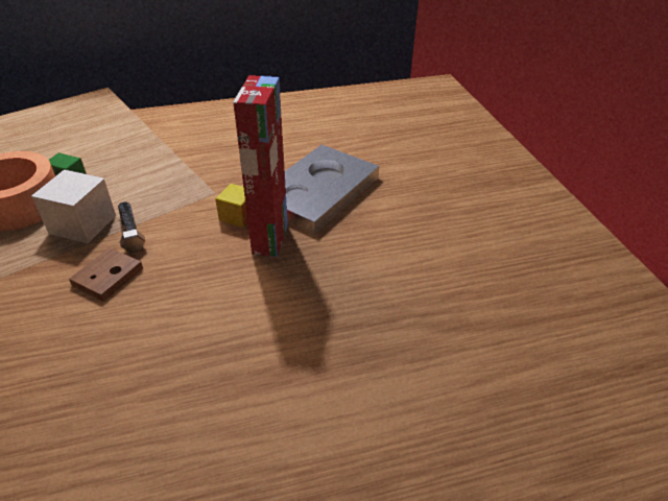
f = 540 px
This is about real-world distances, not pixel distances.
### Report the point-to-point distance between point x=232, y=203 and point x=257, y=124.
approximately 6 inches

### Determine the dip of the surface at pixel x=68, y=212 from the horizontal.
approximately 90 degrees

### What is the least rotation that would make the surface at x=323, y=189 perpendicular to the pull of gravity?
approximately 0 degrees

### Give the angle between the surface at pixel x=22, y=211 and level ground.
approximately 90 degrees

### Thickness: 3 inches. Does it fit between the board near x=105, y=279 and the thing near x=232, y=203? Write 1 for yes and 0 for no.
1

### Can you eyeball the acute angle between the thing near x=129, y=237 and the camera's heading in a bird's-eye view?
approximately 24 degrees

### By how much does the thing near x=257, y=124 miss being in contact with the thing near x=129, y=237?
approximately 5 inches

